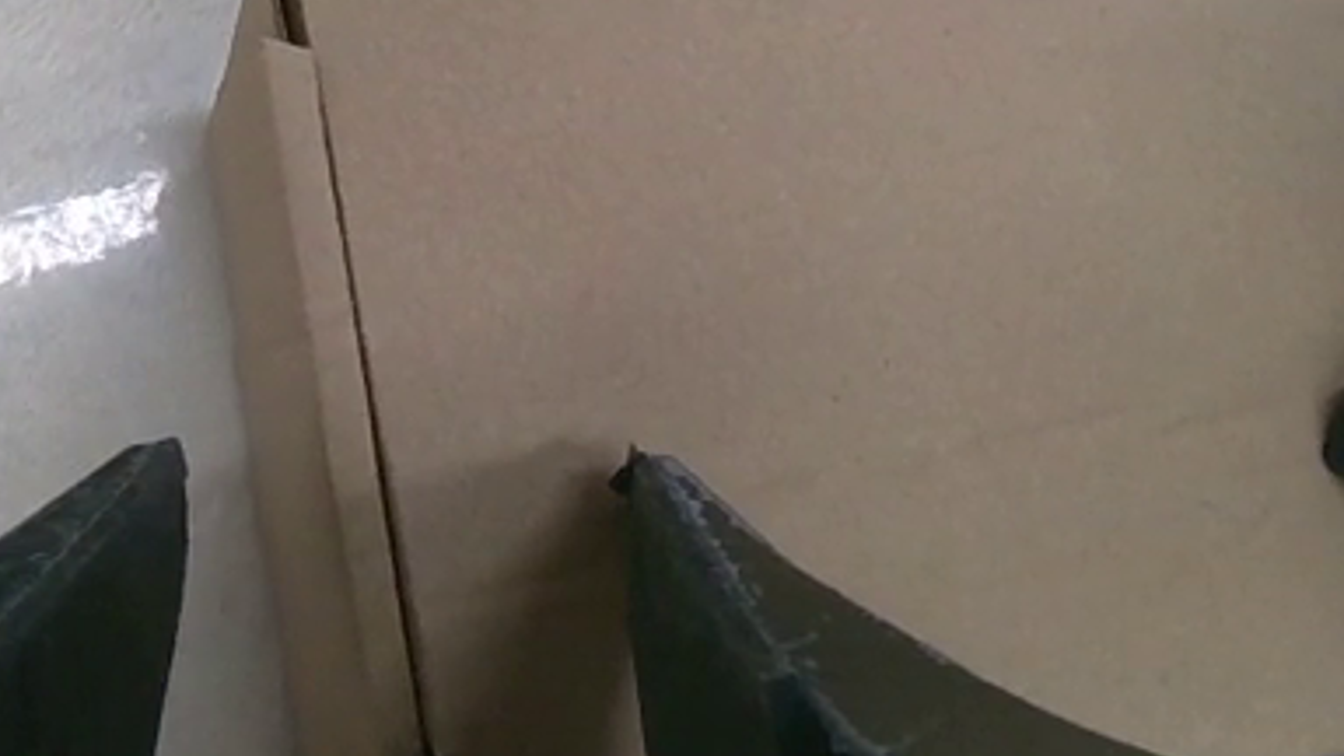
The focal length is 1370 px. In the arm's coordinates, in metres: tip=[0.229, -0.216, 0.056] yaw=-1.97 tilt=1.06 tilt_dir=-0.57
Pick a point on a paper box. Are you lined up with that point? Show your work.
Paper box: at (876, 320)
Going straight down, the gripper lands at: (402, 485)
Gap right in the picture ≈ 0.056 m
Gap up in the picture ≈ 0.019 m
Picture right, in the arm's axes = (cos(yaw), sin(yaw)) = (cos(-1.97), sin(-1.97)) = (-0.389, -0.921)
Picture up, in the arm's axes = (-sin(yaw), cos(yaw)) = (0.921, -0.389)
Move = gap right × picture right + gap up × picture up = 0.056 × (-0.389, -0.921) + 0.019 × (0.921, -0.389) = (-0.004, -0.059) m
Target = tip + move = (0.229, -0.216) + (-0.004, -0.059) = (0.225, -0.275) m
Distance to move = √((-0.004)² + (-0.059)²) = 0.059 m
Lined up (within 0.02 m)? 0.059 ≥ 0.02, so no
